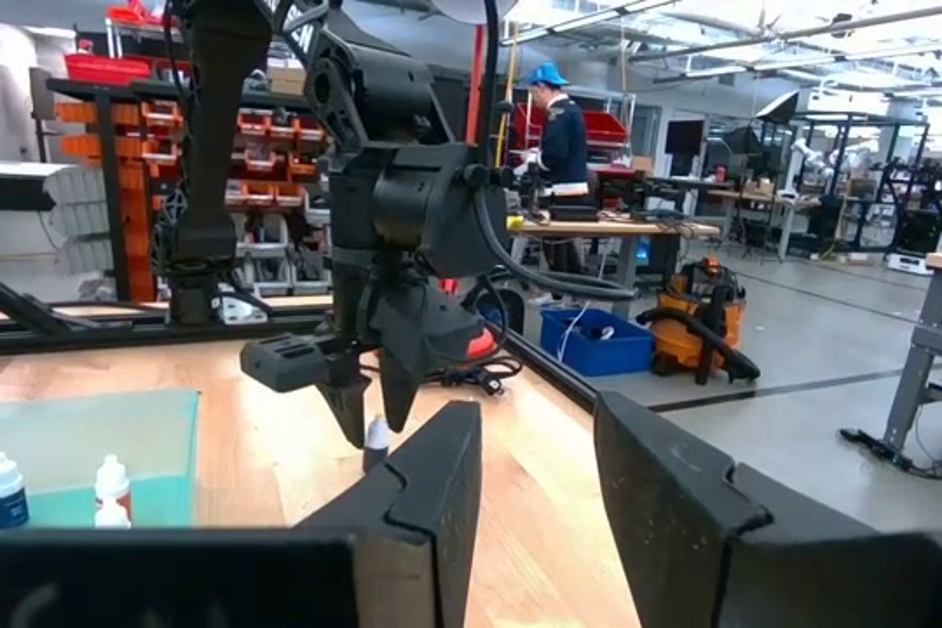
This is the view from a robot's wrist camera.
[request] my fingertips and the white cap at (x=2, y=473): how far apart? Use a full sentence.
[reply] The gap between the jaw tips and the white cap at (x=2, y=473) is about 39 centimetres.
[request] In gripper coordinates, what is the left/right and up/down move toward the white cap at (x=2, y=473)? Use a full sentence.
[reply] The in-plane displacement from the gripper axis to the white cap at (x=2, y=473) amounts to 31 centimetres to the left and 15 centimetres down.
